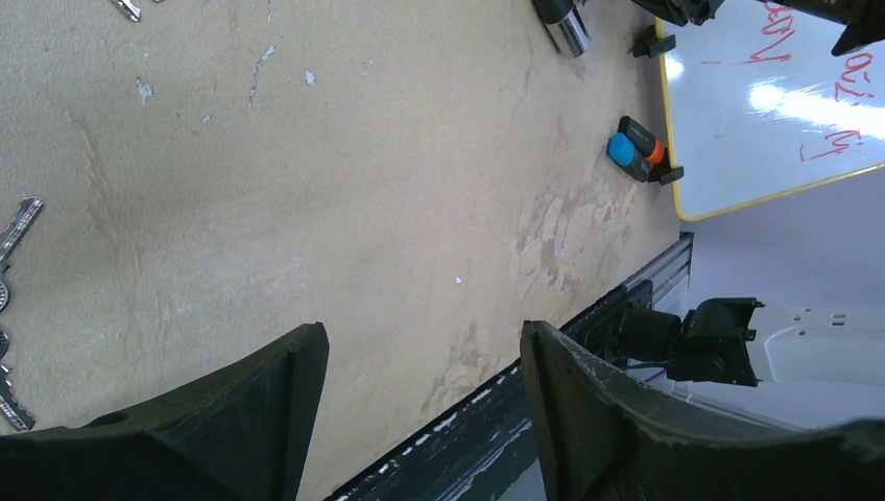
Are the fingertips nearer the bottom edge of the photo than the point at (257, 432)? Nope.
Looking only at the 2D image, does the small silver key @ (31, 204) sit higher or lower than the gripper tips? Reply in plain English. In the 2D image, the small silver key @ (31, 204) appears higher than the gripper tips.
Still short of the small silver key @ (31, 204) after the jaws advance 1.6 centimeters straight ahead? yep
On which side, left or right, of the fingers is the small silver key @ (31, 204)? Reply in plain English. The lateral correction needed for the small silver key @ (31, 204) is to the left.
